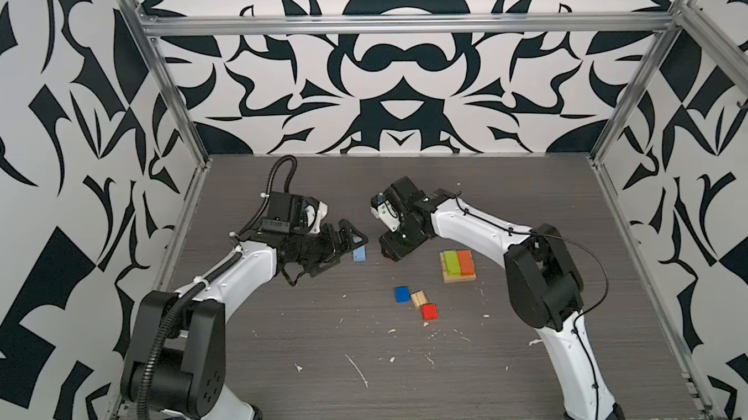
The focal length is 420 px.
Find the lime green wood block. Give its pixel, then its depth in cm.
(451, 256), 99.2 cm
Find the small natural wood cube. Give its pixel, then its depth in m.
(419, 298), 0.935 m
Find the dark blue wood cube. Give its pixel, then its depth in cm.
(403, 294), 94.3 cm
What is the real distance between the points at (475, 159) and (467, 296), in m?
0.474
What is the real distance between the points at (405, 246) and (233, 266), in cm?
42.4
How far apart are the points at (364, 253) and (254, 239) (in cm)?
38.7
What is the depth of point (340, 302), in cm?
94.9
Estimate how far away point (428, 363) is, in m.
0.860
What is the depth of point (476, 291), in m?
0.966
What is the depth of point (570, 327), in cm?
60.8
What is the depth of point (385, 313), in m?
0.932
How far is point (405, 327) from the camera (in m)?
0.904
